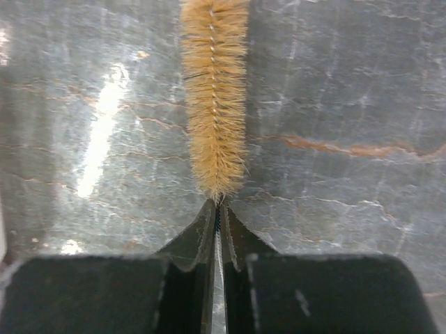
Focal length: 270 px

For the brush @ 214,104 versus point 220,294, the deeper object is the brush @ 214,104.
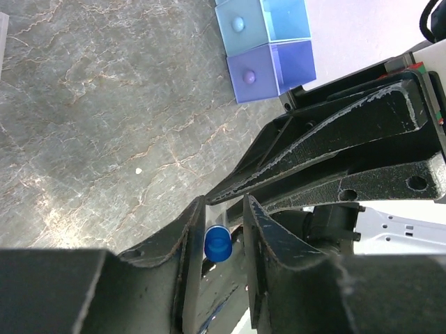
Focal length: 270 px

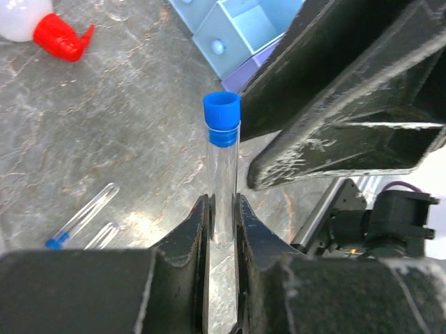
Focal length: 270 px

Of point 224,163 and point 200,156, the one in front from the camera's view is point 224,163.
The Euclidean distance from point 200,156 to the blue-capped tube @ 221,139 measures 26 cm.
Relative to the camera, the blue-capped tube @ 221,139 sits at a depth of 10 cm.
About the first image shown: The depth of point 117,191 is 15 cm.
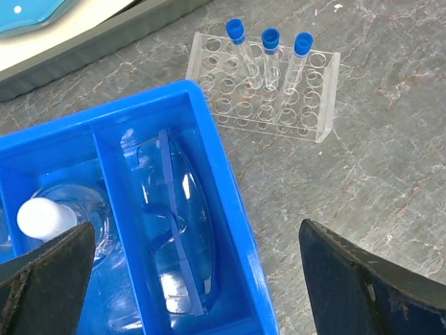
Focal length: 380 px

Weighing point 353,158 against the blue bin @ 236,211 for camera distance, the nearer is the blue bin @ 236,211.
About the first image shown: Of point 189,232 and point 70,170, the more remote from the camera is point 70,170.
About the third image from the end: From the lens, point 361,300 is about 3 cm away.
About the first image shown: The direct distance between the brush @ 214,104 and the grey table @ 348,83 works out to 6 cm.
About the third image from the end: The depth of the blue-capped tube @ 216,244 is 12 cm.
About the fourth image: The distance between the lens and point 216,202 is 34 cm.
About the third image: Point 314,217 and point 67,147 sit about 36 cm from each other.
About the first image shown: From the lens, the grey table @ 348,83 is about 13 cm away.
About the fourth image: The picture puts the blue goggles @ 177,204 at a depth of 33 cm.
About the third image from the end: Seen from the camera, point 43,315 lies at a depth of 3 cm.
